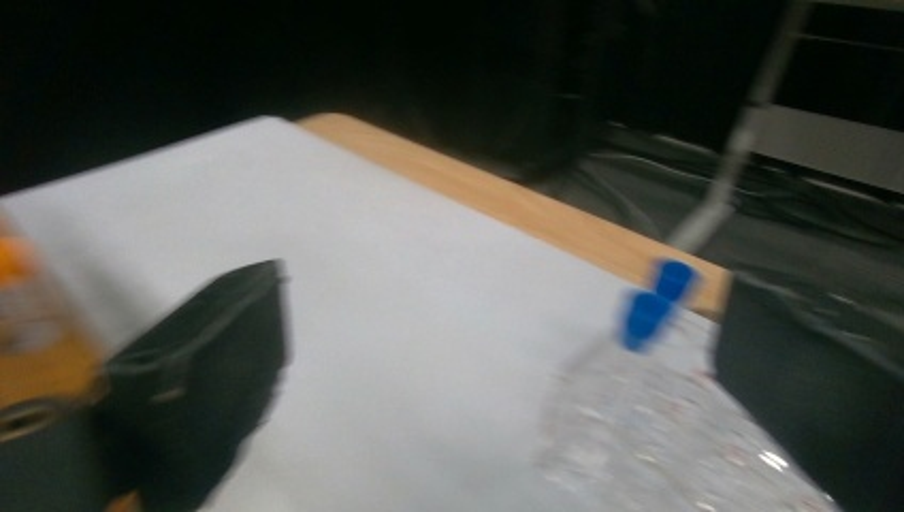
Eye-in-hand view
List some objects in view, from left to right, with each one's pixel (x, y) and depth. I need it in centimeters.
- orange bottle: [45, 353]; 18.1 cm
- clear plastic bottle: [625, 429]; 24.5 cm

